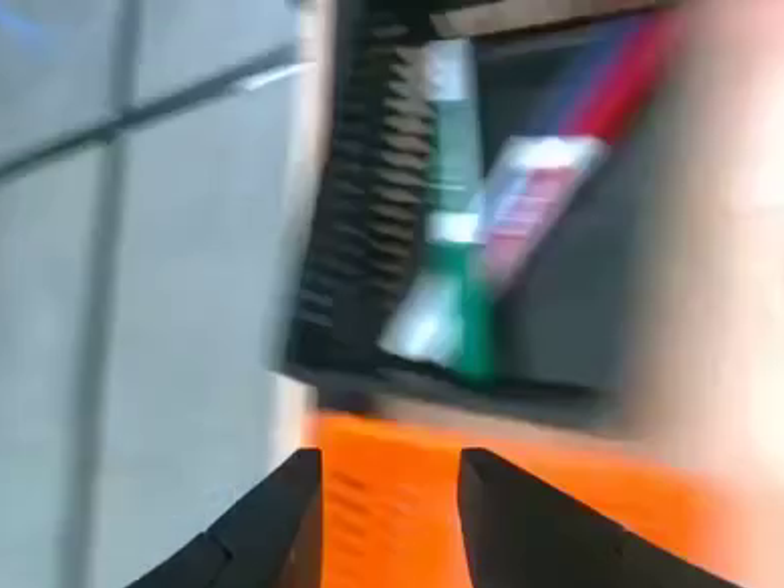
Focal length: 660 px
How do I reposition the tool tip sideways and up or down so it's aimed at the black bin @ (559, 303)? Reply in plain English.
In the plane perpendicular to the gripper's axis, the tool must move to align with the black bin @ (559, 303) by 6.3 cm to the right and 0.2 cm up.
aligned with the orange bin @ (383, 464) within 2 cm?
No
Tell me the along-axis distance from the gripper's tips to the orange bin @ (383, 464). Reply in plain English.
The fingertips would draw even with the orange bin @ (383, 464) after a forward move of 9.3 cm.
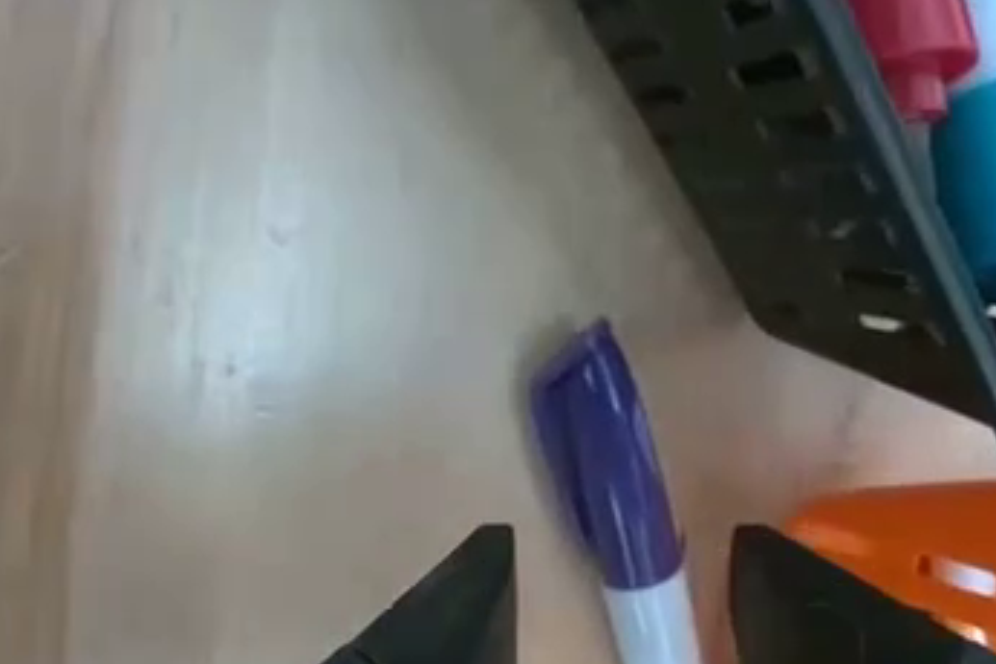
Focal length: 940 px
How do I reposition the tool tip sideways and up or down so it's aimed at the purple-capped white marker? Reply in plain English.
In the plane perpendicular to the gripper's axis, the tool must move to align with the purple-capped white marker by 0.4 cm to the right and 1.7 cm down.
Tell me the along-axis distance from the gripper's tips to the purple-capped white marker. Reply in plain English.
The fingertips would draw even with the purple-capped white marker after a forward move of 2.0 cm.
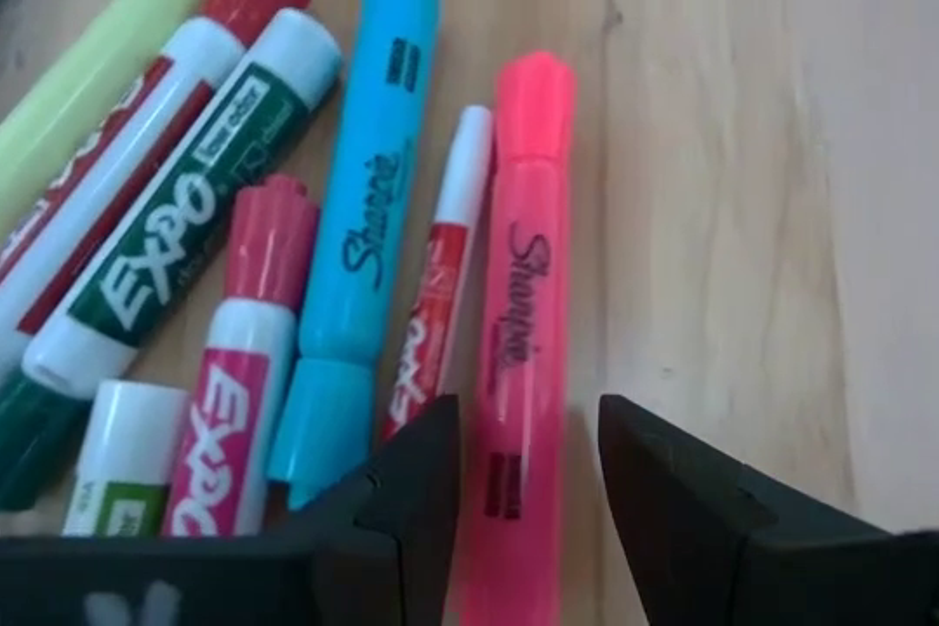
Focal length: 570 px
How do I reposition the tool tip sideways and up or down so it's aimed at the pink highlighter? Reply in plain English.
In the plane perpendicular to the gripper's axis, the tool must move to align with the pink highlighter by 0.1 cm to the left and 1.2 cm up.
